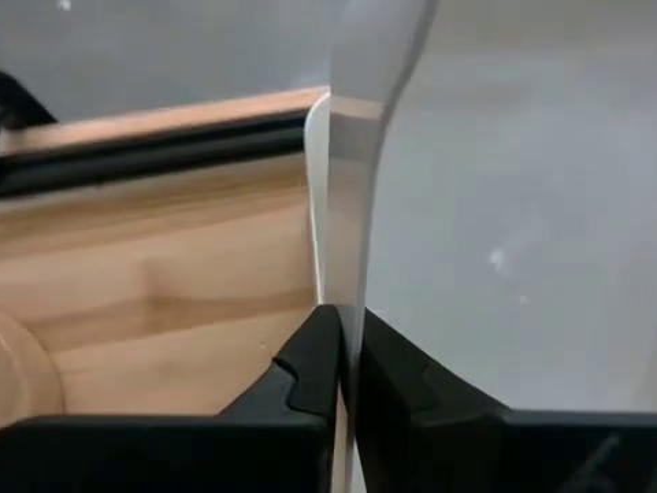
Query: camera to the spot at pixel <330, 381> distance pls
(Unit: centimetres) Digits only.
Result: 6.8
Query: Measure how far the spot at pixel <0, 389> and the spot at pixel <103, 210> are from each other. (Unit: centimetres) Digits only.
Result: 10.5
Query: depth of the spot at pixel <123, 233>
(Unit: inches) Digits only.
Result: 9.7
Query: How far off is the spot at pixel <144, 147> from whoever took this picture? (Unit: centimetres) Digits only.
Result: 24.7
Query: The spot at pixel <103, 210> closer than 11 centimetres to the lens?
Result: Nope.
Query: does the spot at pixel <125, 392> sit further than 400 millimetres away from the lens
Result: Nope.
